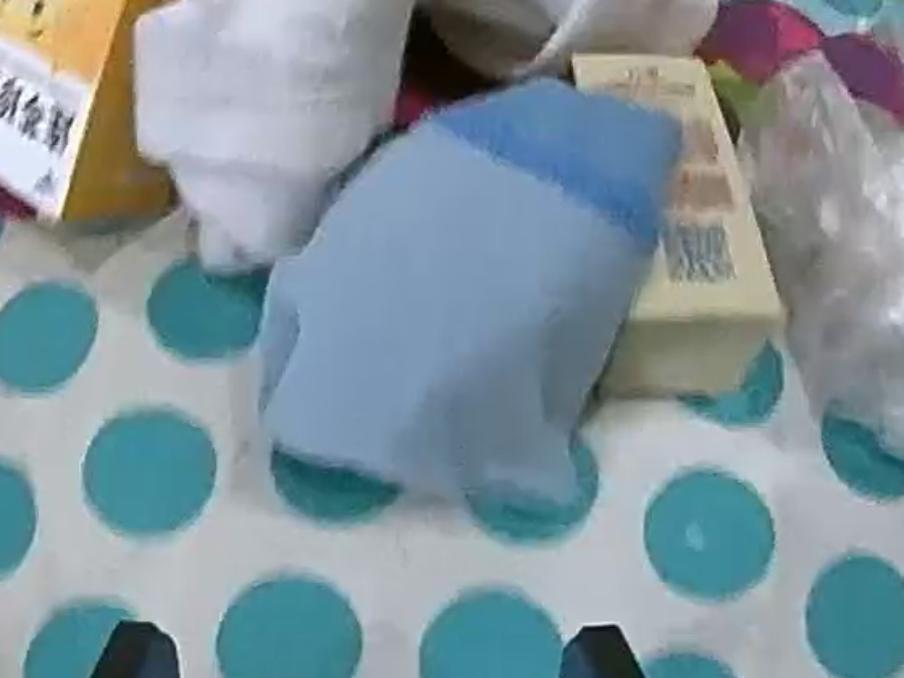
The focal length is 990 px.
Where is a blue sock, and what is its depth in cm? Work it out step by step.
Pixel: (465, 268)
Endpoints: (391, 490), (521, 83)
Size in the image = √((521 - 391)² + (490 - 83)²) = 427 px
True size ≈ 7.1 cm
Distance from the camera = focal length × true size / size in the image = 990 × 7.1 / 427 = 16.5 cm
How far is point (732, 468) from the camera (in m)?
0.176
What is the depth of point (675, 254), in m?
0.163
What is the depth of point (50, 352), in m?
0.189
